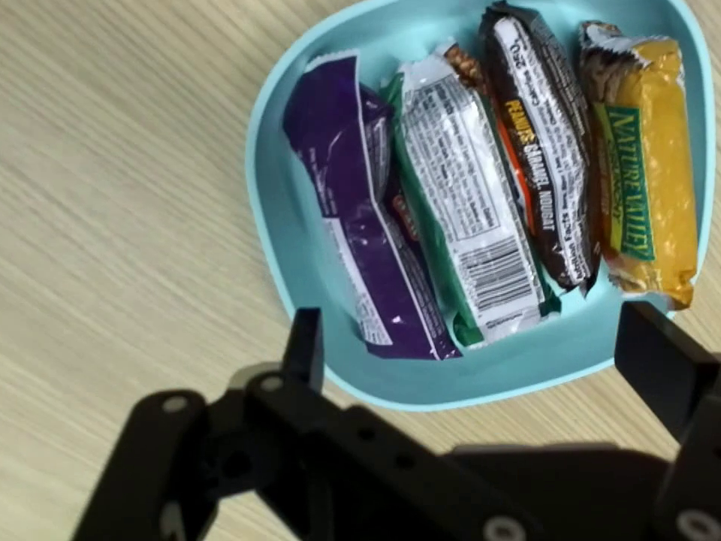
[INFO] range to the dark brown bar at (x=543, y=151): 20.8 cm
[INFO] range to the gold nature valley bar at (x=663, y=173): 20.4 cm
[INFO] range to the spot at (x=125, y=153): 22.9 cm
[INFO] range to the spot at (x=477, y=440): 31.2 cm
[INFO] range to the spot at (x=460, y=403): 25.0 cm
